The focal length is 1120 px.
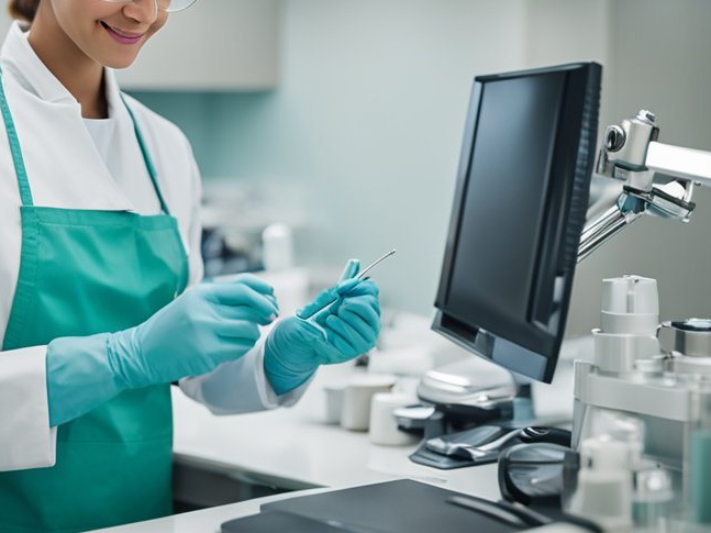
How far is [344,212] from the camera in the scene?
4.49 m

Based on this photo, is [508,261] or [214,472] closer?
[508,261]

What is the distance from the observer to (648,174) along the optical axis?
1366 millimetres

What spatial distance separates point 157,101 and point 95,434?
3.46m

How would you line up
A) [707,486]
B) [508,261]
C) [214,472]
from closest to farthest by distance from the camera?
[707,486] → [508,261] → [214,472]

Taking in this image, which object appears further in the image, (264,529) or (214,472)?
(214,472)

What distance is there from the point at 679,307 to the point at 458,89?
1135 mm

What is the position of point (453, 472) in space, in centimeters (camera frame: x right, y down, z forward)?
(13, 28, 155)

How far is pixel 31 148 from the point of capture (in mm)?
1506

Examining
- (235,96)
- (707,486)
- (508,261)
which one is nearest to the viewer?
(707,486)

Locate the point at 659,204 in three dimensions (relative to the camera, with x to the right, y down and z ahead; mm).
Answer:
(367, -75, 1409)

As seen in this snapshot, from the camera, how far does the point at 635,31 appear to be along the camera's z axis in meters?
3.98

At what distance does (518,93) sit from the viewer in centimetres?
148

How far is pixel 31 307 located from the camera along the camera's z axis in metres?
1.44

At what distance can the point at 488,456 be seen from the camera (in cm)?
161

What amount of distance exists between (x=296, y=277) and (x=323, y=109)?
196 centimetres

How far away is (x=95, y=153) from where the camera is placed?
158 cm

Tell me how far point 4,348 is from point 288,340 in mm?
393

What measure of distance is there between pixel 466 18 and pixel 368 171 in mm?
704

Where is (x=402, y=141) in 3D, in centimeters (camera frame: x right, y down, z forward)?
(17, -47, 425)

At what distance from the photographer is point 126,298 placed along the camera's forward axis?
1.54 m

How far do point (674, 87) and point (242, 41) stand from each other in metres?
1.66

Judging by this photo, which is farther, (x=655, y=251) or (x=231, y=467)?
(x=655, y=251)
